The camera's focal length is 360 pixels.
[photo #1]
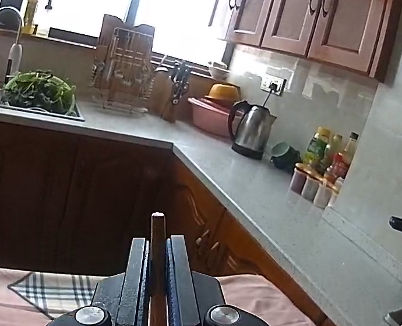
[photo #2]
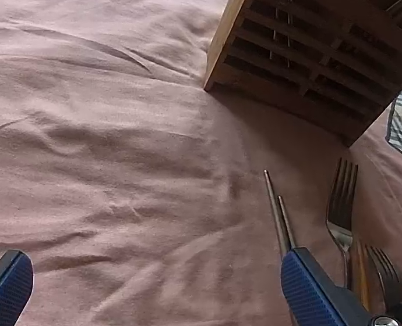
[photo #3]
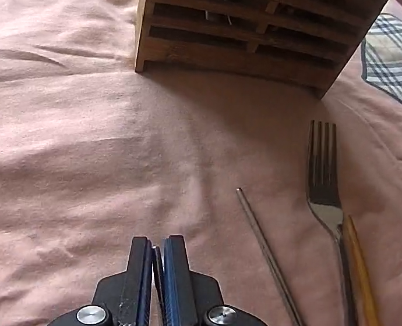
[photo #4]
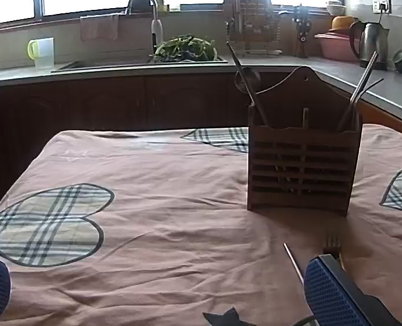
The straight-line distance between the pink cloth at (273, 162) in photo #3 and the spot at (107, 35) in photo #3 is thirteen centimetres.
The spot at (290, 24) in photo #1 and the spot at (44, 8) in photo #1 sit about one hundred sixteen centimetres from each other.
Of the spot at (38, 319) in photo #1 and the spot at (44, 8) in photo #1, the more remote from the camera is the spot at (44, 8) in photo #1.
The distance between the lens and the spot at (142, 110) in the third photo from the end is twenty-two centimetres.
